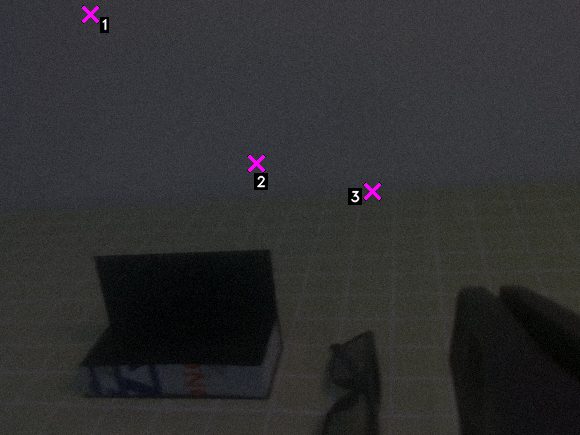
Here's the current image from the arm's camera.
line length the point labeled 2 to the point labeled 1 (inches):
11.9
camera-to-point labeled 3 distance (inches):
31.6
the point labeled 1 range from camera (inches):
29.7
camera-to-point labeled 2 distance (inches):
32.5
